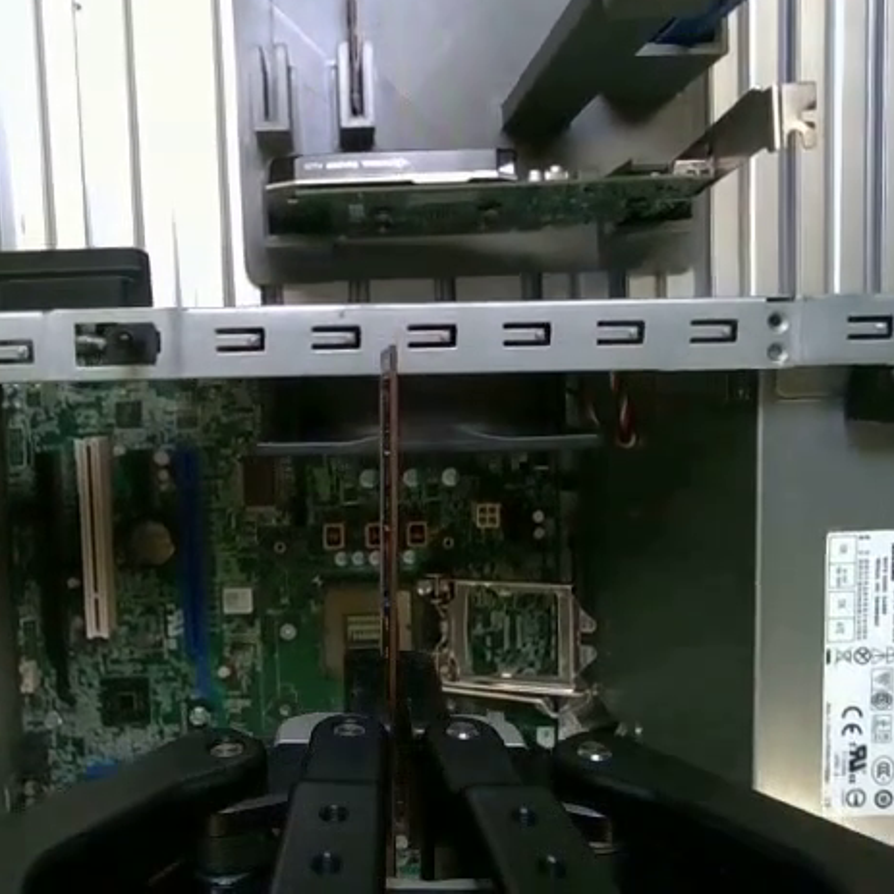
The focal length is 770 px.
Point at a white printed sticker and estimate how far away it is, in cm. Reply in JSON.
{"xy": [885, 672], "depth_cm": 20.0}
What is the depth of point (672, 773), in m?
0.10
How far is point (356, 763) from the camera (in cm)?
10.3
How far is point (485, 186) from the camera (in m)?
0.26
